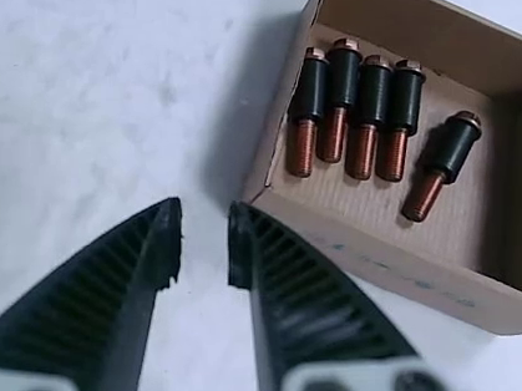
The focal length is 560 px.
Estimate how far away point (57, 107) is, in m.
0.284
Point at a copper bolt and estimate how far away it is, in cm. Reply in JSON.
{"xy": [425, 193], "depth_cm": 28.3}
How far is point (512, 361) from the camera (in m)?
0.268
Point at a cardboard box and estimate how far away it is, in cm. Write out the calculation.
Location: (493, 257)
Edge pixels: (388, 289), (500, 27)
Apparent span = √((500 − 388)² + (289 − 27)²) = 285 px
True span ≈ 14.3 cm
Depth = focal length × true span / apparent span = 560 × 14.3 / 285 = 28.1 cm
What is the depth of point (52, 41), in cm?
30.2
